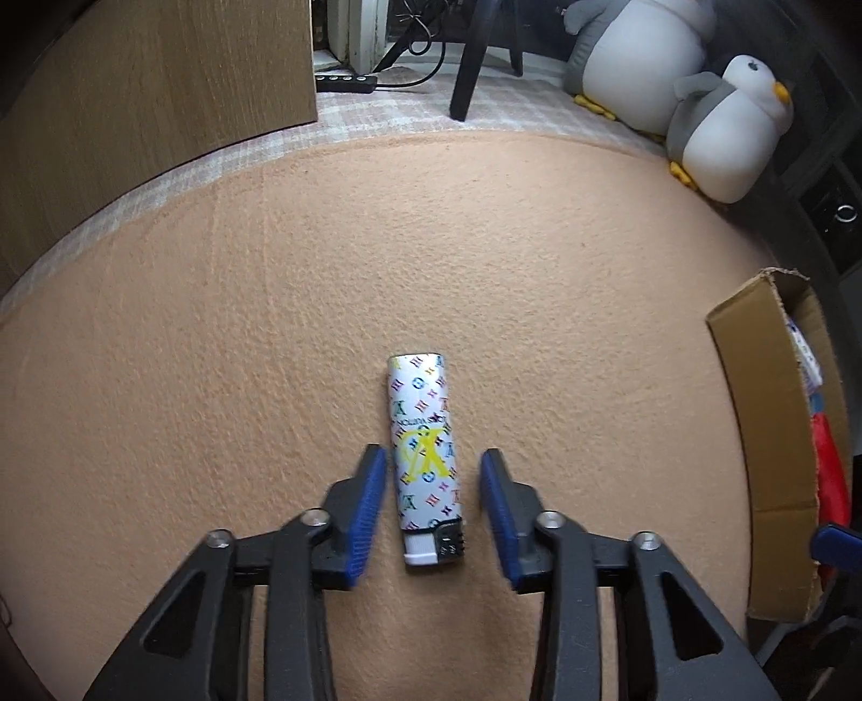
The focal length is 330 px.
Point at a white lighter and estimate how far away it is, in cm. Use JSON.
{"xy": [421, 410], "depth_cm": 13.0}
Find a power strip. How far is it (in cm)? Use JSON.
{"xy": [345, 84], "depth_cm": 23.3}
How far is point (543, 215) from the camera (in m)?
0.188
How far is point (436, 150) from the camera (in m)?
0.200
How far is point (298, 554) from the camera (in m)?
0.065
